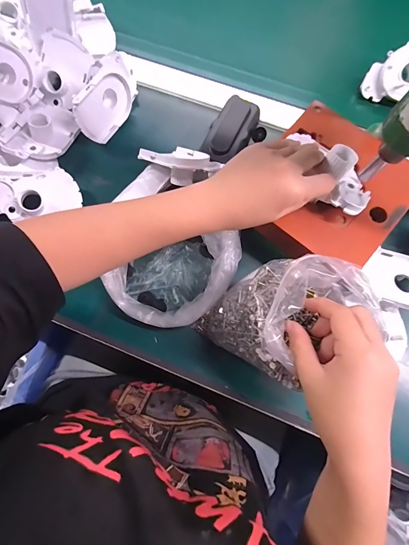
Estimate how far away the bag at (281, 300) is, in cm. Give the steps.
Edge pixels: (227, 350), (360, 269)
Actual size ≈ 15.0 cm
Size in pixels = sqrt((360 - 227)^2 + (350 - 269)^2) = 156 px
Focal length ≈ 320 px
Depth = focal length * actual size / size in pixels = 320 * 15.0 / 156 = 30.8 cm
